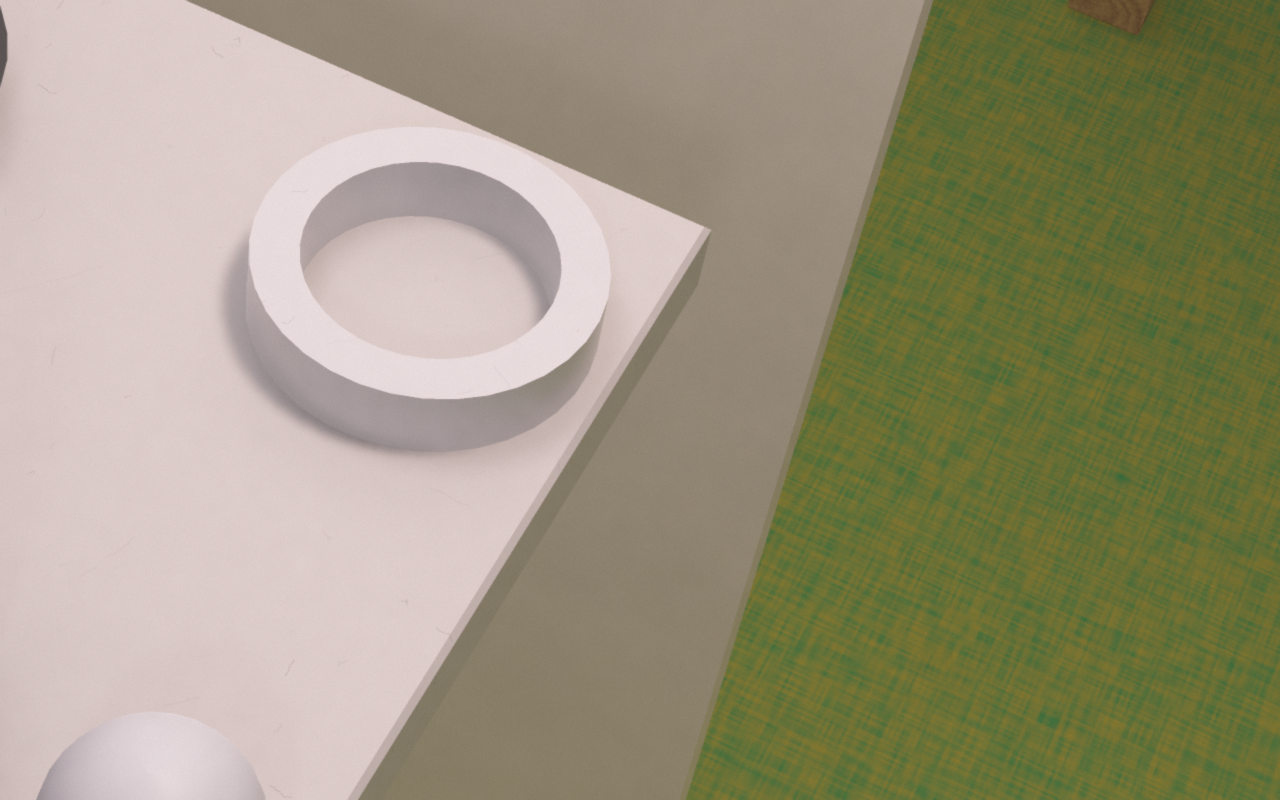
Prompt: In this picture, how far from the camera is pixel 661,360? Use a full sentence.
Response: From the viewpoint of this photo, pixel 661,360 is 1.24 meters away.

Prompt: In this picture, how far from the camera is pixel 432,101? Use a full sentence.
Response: From the viewpoint of this photo, pixel 432,101 is 1.19 meters away.

Prompt: In this picture, how far from the camera is pixel 657,367? Use a full sentence.
Response: From the viewpoint of this photo, pixel 657,367 is 1.25 meters away.

Prompt: In this picture, how far from the camera is pixel 1131,281? Use a full sentence.
Response: From the viewpoint of this photo, pixel 1131,281 is 2.05 meters away.

Prompt: In this picture, how far from the camera is pixel 996,623? Use a full sentence.
Response: From the viewpoint of this photo, pixel 996,623 is 1.83 meters away.

